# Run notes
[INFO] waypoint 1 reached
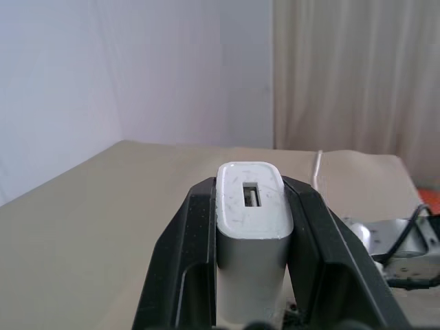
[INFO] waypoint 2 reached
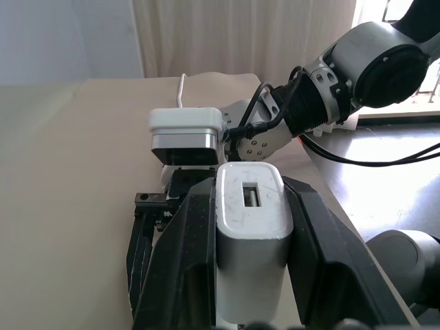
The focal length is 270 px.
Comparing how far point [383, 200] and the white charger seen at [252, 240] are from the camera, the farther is point [383, 200].
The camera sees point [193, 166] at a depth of 20 cm.
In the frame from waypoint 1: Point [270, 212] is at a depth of 8 cm.
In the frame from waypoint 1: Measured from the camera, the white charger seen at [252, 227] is 7 cm away.
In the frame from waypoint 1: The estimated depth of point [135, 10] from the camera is 89 cm.
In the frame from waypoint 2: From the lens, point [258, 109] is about 26 cm away.
